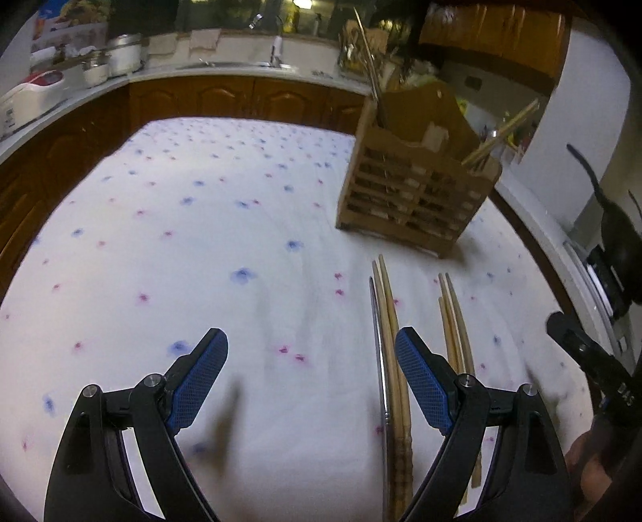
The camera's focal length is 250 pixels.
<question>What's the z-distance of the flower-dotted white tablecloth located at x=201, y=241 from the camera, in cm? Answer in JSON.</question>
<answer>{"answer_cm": 21}</answer>
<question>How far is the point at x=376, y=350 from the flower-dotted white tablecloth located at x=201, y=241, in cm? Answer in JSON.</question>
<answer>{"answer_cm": 18}</answer>
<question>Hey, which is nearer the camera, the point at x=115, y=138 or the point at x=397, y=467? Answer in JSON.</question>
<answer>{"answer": "point at x=397, y=467"}</answer>
